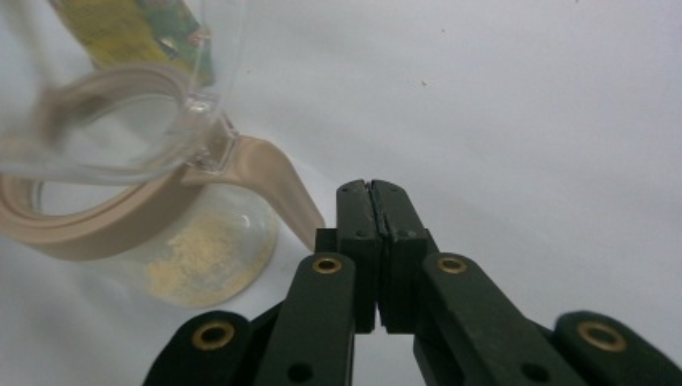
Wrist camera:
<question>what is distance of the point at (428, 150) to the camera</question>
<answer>20.8 cm or so.</answer>
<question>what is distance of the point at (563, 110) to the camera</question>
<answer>20.7 cm or so.</answer>
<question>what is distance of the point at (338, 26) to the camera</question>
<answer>28.4 cm or so.</answer>
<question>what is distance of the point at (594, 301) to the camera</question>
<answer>15.3 cm or so.</answer>
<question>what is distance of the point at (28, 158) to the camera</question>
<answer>13.1 cm or so.</answer>
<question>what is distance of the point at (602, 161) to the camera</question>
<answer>18.6 cm or so.</answer>
